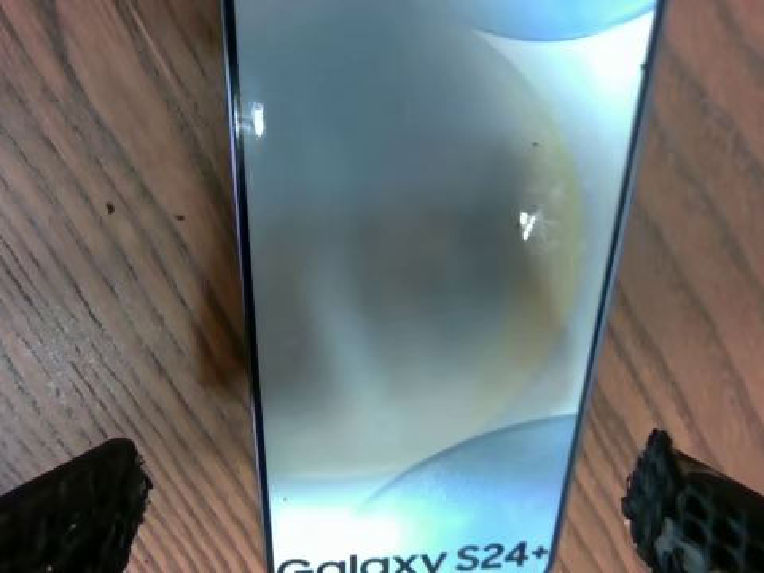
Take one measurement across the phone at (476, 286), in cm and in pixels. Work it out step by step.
Physical size ≈ 7.5 cm
Edge pixels: (244, 286), (610, 286)
Size in pixels = 610 − 244 = 366 px
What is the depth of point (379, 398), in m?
0.111
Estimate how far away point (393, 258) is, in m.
0.100
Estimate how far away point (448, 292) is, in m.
0.104
